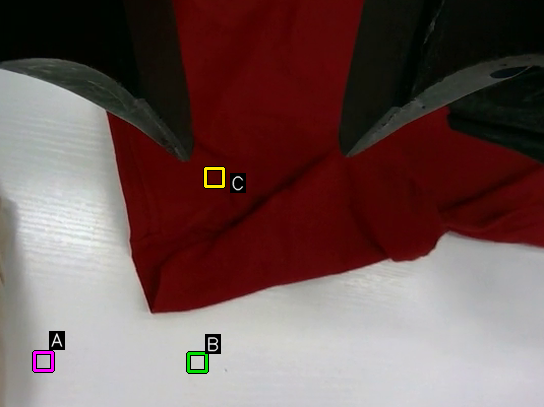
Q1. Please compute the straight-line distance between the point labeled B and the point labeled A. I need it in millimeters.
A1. 89

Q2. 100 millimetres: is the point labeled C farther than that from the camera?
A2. yes

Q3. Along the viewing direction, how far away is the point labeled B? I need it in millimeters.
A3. 249

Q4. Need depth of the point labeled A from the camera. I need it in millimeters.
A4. 223

